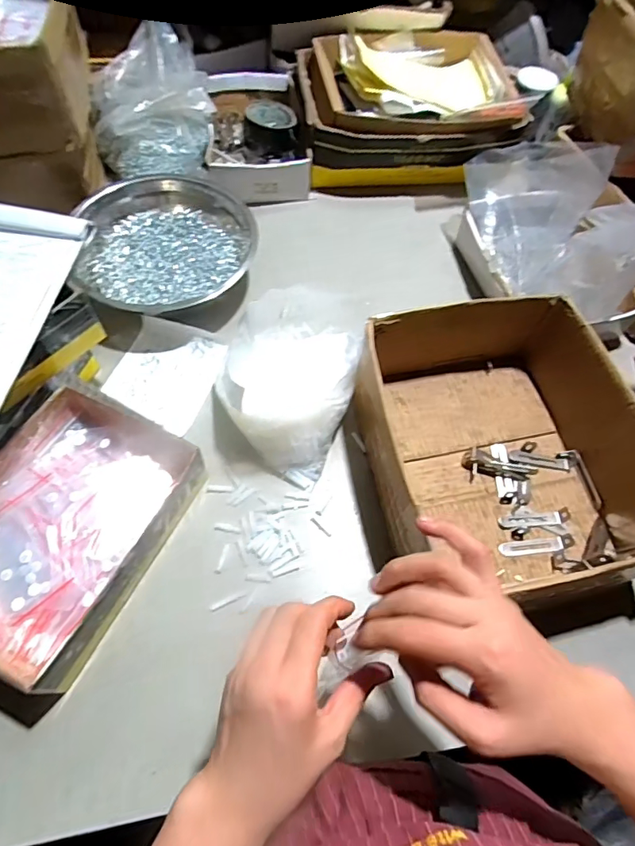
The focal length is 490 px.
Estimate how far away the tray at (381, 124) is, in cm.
77.6
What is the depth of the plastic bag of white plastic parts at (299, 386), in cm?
58.0
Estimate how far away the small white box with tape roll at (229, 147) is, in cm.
80.6
